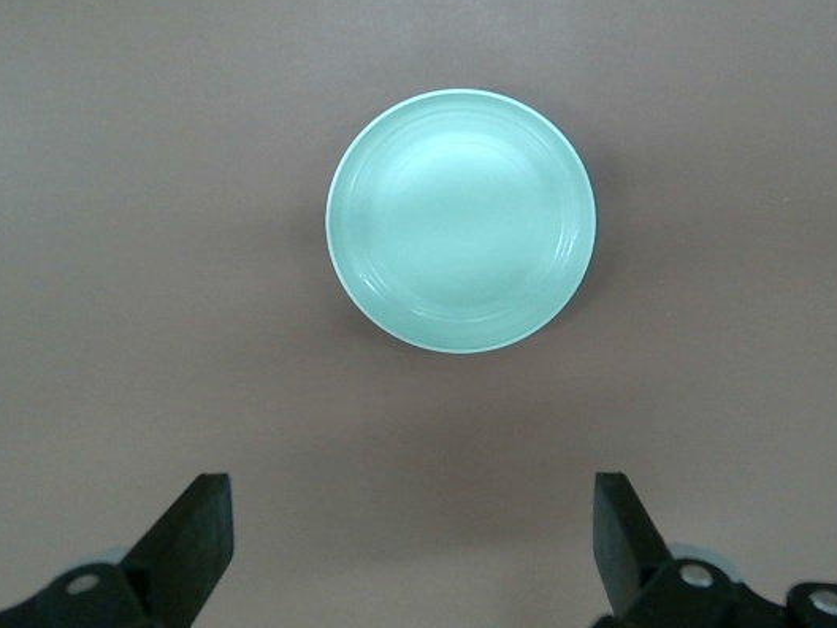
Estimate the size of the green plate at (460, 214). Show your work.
Actual size ≈ 19.6 cm
Opposite edges: (327, 221), (595, 221)
Apparent size = 595 - 327 = 268 px
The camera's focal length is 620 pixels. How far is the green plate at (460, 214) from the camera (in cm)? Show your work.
Depth = focal length * actual size / apparent size = 620 * 19.6 / 268 = 45.3 cm
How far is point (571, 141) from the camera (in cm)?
45.9
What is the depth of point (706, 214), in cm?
47.2
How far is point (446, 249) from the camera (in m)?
0.475
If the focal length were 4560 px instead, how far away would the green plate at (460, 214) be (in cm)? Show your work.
Depth = focal length * actual size / apparent size = 4560 * 19.6 / 268 = 333.5 cm
